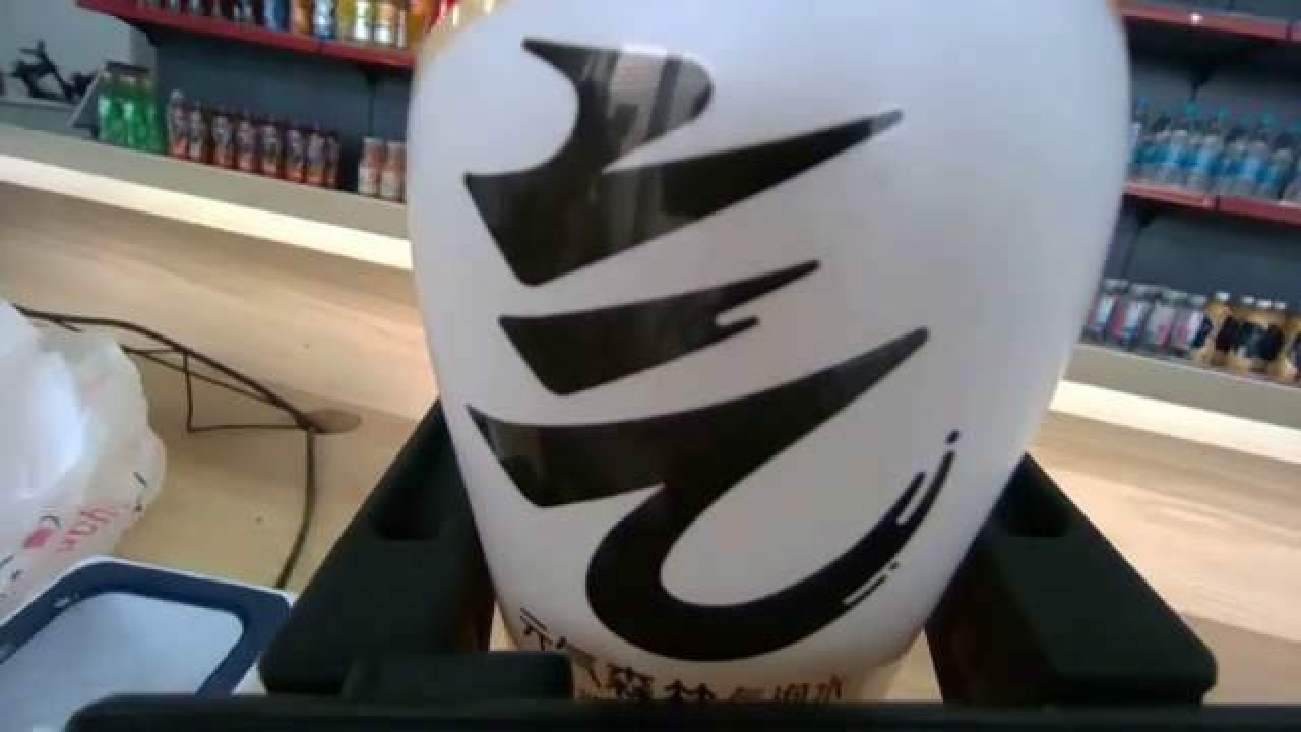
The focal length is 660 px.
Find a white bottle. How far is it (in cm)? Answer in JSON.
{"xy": [757, 247], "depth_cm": 5.2}
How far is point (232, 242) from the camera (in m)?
0.541
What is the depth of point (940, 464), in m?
0.063
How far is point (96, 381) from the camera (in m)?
0.347
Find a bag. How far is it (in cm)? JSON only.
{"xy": [84, 458], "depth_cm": 31.2}
